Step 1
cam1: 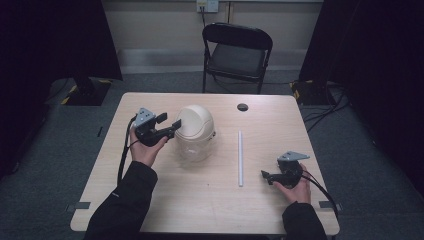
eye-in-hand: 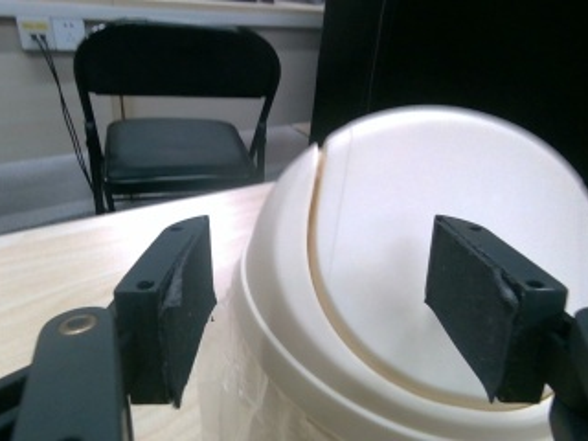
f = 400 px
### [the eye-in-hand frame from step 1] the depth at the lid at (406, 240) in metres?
0.120 m

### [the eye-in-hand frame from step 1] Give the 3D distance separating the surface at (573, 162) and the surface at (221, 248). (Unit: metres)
1.205 m

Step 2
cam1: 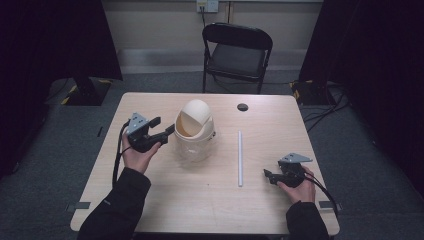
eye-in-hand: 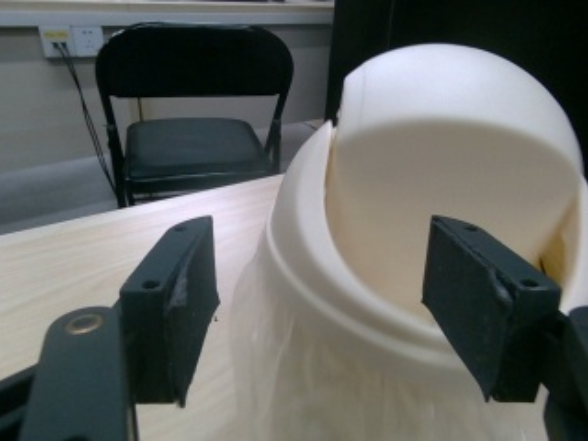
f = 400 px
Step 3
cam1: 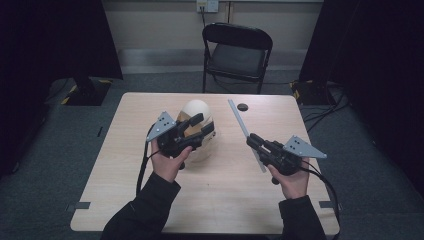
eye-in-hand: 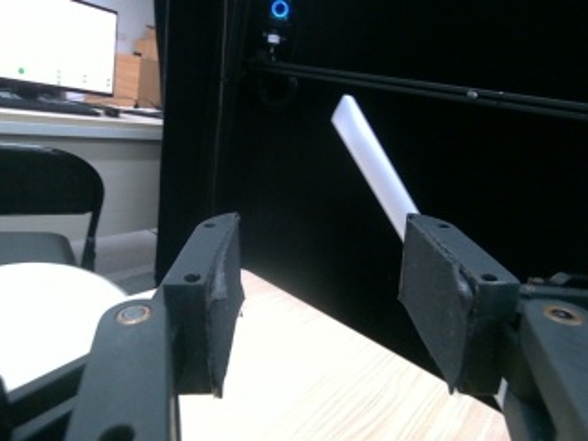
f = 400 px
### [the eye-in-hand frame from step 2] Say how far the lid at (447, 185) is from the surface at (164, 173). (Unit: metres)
0.948 m

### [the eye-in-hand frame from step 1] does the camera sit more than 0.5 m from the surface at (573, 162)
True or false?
true

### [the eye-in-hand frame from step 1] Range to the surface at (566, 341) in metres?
0.068 m

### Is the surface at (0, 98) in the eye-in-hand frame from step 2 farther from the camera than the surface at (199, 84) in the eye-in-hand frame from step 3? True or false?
false

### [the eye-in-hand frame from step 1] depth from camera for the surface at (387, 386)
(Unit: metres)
0.109 m

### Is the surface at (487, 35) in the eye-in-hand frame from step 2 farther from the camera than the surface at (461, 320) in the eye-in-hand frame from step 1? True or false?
true

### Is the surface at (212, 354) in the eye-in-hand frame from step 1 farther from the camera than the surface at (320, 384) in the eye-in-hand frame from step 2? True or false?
true

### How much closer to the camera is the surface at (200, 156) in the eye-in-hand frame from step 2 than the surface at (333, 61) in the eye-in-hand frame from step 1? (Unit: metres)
0.341 m

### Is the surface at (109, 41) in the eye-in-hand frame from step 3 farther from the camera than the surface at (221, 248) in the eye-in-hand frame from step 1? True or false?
true

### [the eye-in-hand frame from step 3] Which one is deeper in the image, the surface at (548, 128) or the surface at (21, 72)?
the surface at (21, 72)

